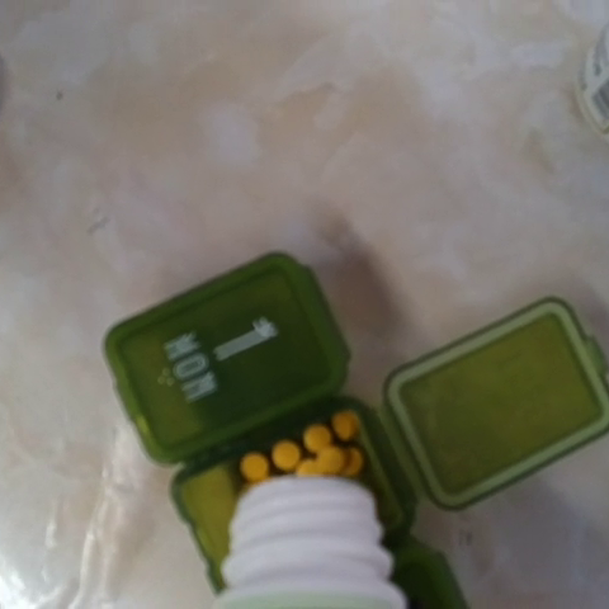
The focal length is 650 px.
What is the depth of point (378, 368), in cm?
14.0
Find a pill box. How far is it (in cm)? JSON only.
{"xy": [230, 367], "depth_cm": 11.5}
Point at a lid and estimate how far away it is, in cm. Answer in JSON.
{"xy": [495, 405], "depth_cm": 11.7}
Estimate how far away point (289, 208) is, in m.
0.146
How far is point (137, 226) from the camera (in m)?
0.146
